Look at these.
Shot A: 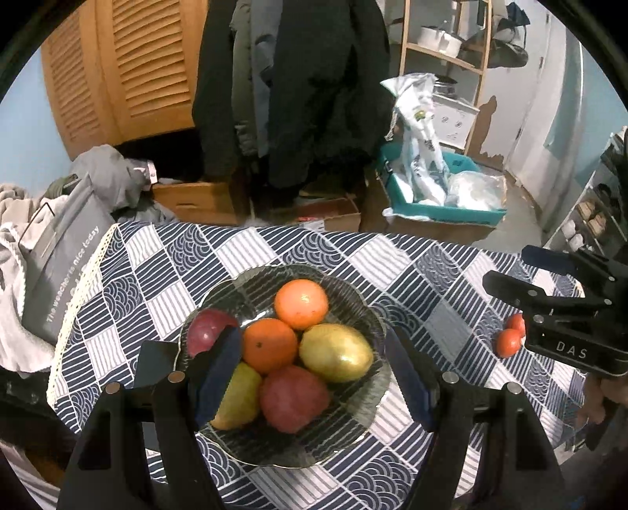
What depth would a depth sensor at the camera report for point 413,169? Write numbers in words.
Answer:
Fifty-two centimetres
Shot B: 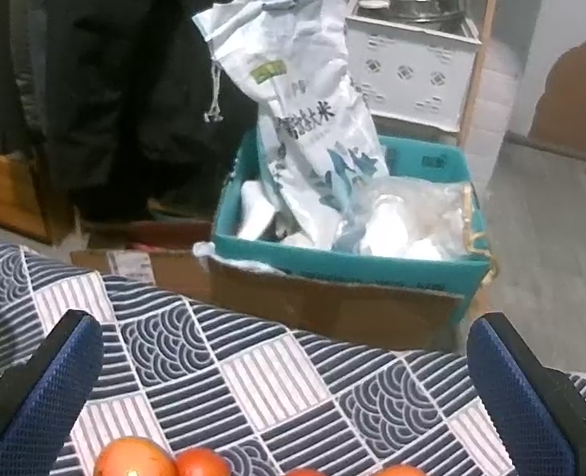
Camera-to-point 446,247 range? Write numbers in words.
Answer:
Sixty-one centimetres
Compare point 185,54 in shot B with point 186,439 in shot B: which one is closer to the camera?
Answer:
Point 186,439 in shot B
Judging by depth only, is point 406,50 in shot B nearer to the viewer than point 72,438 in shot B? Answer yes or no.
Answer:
No
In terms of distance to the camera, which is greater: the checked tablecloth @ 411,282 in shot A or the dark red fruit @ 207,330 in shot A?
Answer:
The checked tablecloth
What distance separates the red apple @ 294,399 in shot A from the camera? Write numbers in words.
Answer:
Twenty centimetres
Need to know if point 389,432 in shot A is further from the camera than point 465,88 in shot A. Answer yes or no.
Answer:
No
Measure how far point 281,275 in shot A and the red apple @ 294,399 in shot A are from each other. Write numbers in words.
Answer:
Seventeen centimetres
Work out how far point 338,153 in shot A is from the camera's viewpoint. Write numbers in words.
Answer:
Fifty-seven centimetres
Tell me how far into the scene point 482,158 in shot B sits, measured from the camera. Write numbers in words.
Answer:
One hundred seventeen centimetres
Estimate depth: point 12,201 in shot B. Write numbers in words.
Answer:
Ninety-five centimetres
